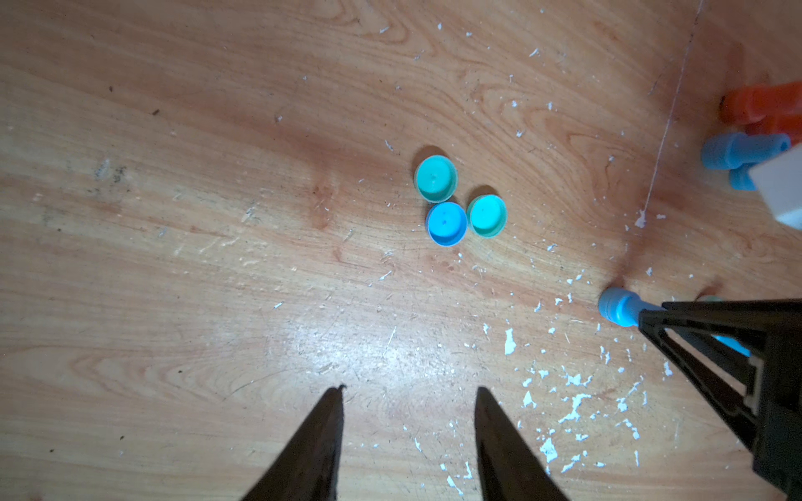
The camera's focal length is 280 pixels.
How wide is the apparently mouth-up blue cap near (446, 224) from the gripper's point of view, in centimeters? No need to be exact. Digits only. 3
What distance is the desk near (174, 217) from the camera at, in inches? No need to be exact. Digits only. 6
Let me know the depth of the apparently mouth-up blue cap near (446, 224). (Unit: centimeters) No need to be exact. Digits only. 18
